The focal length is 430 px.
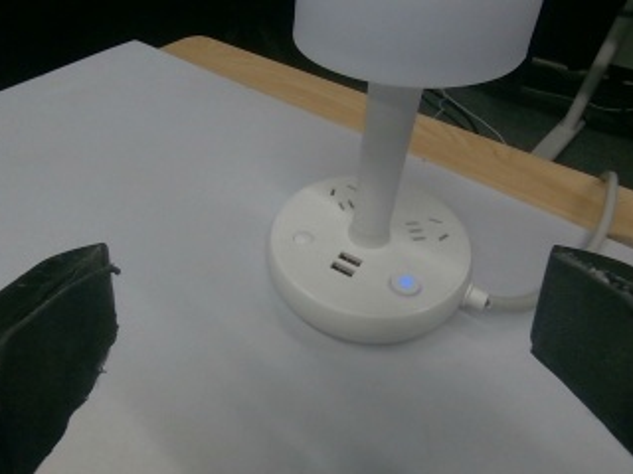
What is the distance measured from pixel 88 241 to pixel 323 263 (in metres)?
0.164

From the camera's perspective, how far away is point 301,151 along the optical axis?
36.2 centimetres

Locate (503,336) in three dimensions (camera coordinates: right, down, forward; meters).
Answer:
(0.102, 0.055, 0.245)

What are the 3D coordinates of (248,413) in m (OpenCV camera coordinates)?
(-0.033, 0.086, 0.206)

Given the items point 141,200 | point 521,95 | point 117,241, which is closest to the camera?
point 117,241

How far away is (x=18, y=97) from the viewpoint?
0.411 meters

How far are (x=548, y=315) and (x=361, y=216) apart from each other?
152 mm

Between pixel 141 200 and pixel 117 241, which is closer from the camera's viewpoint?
pixel 117 241

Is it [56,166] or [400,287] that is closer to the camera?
[400,287]

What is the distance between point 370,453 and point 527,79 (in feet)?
6.464

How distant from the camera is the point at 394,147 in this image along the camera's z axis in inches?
7.92

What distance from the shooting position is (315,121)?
0.396 m

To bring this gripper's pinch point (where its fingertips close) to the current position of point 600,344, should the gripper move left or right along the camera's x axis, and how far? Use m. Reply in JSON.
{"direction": "right", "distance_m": 0.049}

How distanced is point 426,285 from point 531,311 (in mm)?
75

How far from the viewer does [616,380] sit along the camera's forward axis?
74 millimetres

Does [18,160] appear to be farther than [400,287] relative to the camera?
Yes

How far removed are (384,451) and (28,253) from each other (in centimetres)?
24.8

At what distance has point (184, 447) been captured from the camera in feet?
0.633

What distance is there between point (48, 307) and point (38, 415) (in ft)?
0.052

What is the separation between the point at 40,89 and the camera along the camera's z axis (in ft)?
1.389

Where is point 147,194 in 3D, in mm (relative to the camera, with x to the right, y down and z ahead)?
(-128, -32, 315)

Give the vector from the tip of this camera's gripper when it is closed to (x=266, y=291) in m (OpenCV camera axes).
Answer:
(-0.029, 0.026, 0.145)

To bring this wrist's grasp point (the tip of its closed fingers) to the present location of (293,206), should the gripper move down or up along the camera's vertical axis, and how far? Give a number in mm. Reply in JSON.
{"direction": "up", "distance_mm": 26}

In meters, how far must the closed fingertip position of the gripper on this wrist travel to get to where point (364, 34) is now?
0.078

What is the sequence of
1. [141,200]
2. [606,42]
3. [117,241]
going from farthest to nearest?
[606,42], [141,200], [117,241]

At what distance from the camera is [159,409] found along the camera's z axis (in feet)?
0.669

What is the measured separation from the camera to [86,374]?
71 millimetres
